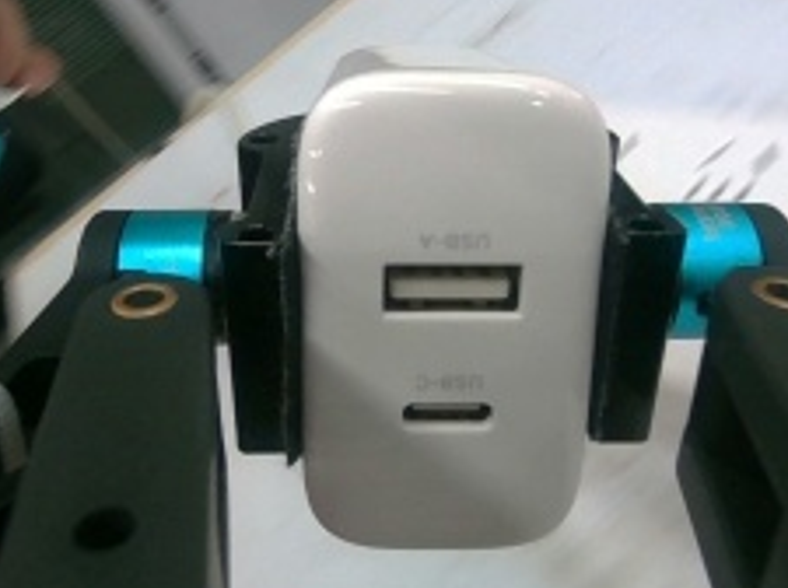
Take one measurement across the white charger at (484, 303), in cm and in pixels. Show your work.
Actual size ≈ 3.1 cm
Edges: (301, 292), (595, 310)
Size in pixels = √((595 - 301)² + (310 - 292)²) = 295 px
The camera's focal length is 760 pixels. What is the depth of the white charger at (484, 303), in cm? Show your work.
Depth = focal length · actual size / size in pixels = 760 · 3.1 / 295 = 8.0 cm
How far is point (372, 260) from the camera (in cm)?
7.8
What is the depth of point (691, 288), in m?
0.084
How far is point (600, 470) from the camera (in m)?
0.192
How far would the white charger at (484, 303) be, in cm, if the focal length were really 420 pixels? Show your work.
Depth = focal length · actual size / size in pixels = 420 · 3.1 / 295 = 4.4 cm
